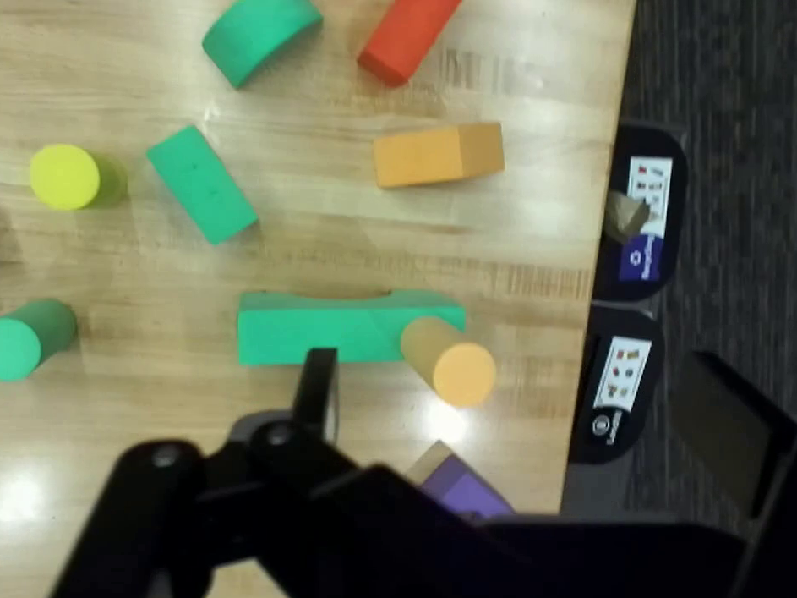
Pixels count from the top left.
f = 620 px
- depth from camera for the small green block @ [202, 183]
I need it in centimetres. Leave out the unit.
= 40.9
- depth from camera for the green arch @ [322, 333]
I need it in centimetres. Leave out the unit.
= 40.2
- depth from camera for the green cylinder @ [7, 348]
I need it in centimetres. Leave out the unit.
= 36.6
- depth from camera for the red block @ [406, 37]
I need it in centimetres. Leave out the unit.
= 41.6
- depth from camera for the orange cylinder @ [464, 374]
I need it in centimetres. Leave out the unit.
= 34.7
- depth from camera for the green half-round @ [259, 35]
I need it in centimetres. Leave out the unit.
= 39.5
